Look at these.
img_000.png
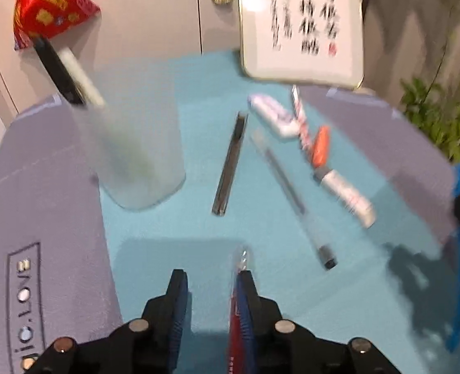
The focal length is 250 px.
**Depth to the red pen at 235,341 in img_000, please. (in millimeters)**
120

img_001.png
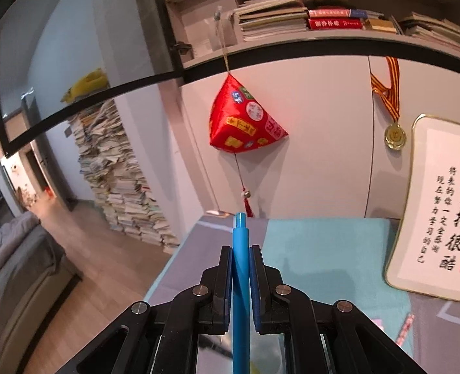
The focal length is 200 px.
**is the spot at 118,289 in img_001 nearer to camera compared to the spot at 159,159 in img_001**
no

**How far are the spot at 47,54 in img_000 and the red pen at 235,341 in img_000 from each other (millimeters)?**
198

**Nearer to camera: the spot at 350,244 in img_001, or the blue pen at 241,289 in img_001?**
blue pen at 241,289 in img_001

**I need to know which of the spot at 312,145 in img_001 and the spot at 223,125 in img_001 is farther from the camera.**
spot at 312,145 in img_001

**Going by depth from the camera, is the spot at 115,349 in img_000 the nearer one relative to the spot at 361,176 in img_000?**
yes

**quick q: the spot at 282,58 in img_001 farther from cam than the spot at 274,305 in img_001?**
yes

